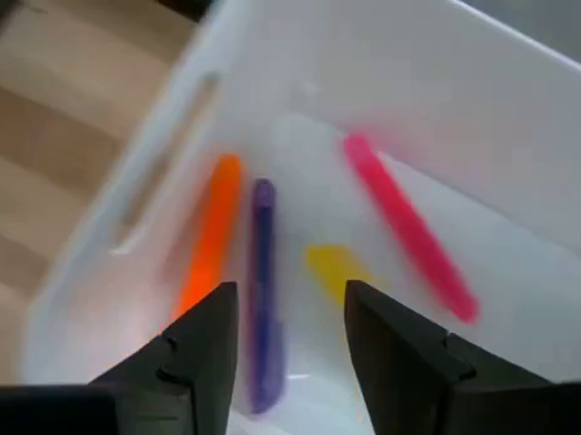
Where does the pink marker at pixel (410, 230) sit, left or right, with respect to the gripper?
right
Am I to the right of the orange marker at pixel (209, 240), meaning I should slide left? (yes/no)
yes
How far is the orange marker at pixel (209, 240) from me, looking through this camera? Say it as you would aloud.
sixteen centimetres
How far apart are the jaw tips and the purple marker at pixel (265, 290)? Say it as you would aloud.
five centimetres
